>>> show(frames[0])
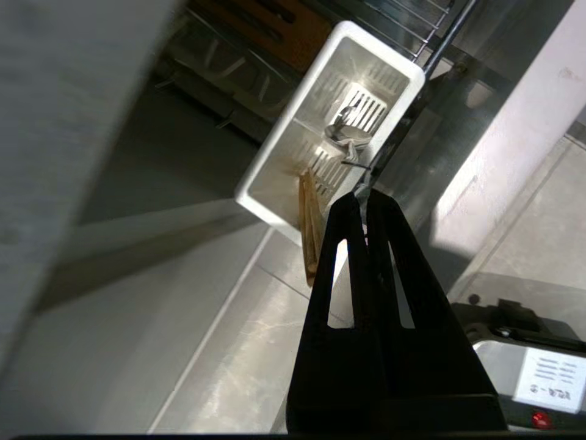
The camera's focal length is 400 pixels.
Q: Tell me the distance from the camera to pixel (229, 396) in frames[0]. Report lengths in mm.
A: 1058 mm.
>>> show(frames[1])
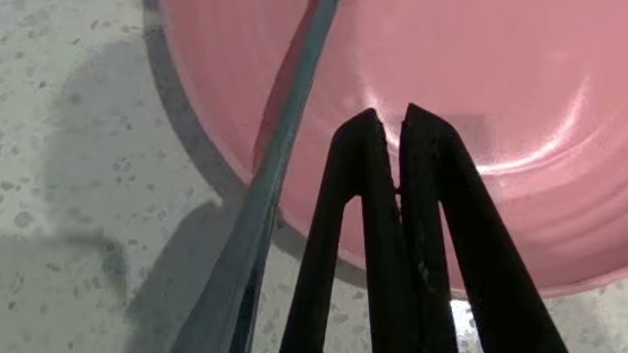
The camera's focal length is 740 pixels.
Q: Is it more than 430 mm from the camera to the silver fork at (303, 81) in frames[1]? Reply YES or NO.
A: NO.
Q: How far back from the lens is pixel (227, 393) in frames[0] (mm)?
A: 1057 mm.
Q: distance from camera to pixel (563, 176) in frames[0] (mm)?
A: 765 mm.
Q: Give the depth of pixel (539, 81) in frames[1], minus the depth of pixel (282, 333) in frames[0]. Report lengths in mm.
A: -750 mm.
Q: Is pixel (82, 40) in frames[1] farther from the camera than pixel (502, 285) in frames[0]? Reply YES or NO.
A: NO.
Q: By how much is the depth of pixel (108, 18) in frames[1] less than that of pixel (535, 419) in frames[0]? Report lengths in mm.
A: 382 mm.
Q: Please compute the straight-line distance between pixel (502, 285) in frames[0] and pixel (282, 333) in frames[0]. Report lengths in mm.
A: 527 mm.
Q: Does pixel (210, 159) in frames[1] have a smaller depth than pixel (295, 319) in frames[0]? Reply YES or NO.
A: YES.
